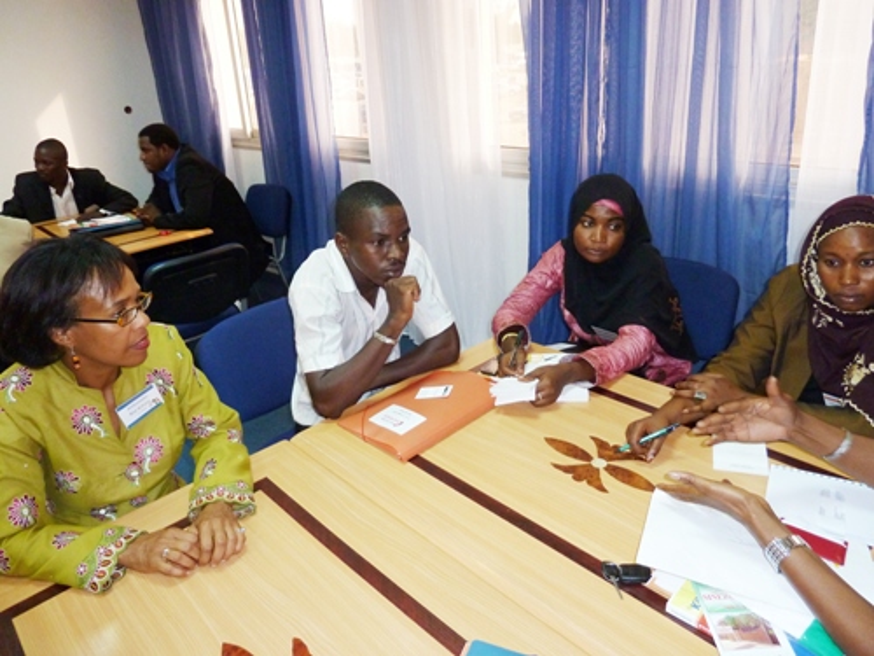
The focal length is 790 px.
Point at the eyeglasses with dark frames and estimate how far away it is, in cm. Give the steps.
Location: (124, 314)
Edge pixels: (74, 321), (151, 301)
Span in the image = √((151 − 74)² + (321 − 301)²) = 80 px
True span ≈ 14.5 cm
Distance = focal length × true span / span in the image = 790 × 14.5 / 80 = 143.2 cm
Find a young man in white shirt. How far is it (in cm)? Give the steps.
Location: (366, 307)
Edge pixels: (336, 417), (392, 193)
Span in the image = √((392 − 336)² + (417 − 193)²) = 231 px
True span ≈ 54.3 cm
Distance = focal length × true span / span in the image = 790 × 54.3 / 231 = 185.7 cm
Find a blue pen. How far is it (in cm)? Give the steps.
Location: (651, 436)
Edge pixels: (617, 450), (680, 424)
Span in the image = √((680 − 617)² + (450 − 424)²) = 68 px
True span ≈ 13.4 cm
Distance = focal length × true span / span in the image = 790 × 13.4 / 68 = 155.7 cm
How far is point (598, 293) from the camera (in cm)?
217.0
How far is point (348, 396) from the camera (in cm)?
173.8
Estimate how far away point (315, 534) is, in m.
1.38
